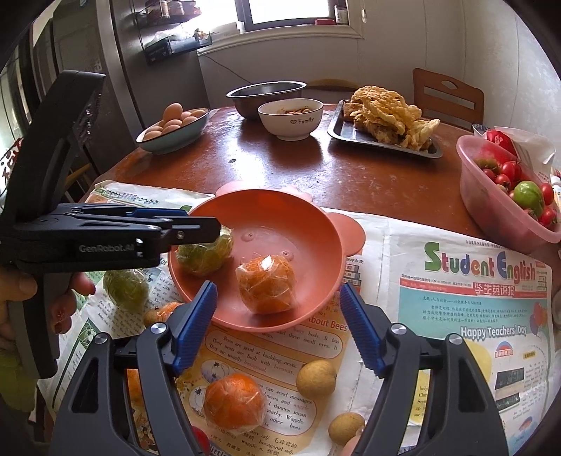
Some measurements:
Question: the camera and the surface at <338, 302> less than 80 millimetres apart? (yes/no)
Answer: No

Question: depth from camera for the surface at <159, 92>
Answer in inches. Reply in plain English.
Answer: The range from the camera to the surface at <159, 92> is 28.0 inches.

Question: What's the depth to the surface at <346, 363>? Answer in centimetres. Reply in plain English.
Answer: The surface at <346, 363> appears at a camera distance of 12.4 centimetres.

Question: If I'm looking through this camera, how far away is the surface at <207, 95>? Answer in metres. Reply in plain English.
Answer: Looking through the camera, the surface at <207, 95> is about 1.051 metres away.

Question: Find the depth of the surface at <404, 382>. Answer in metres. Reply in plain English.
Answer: The surface at <404, 382> sits 0.045 metres from the camera.

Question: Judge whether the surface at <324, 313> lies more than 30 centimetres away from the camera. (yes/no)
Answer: No

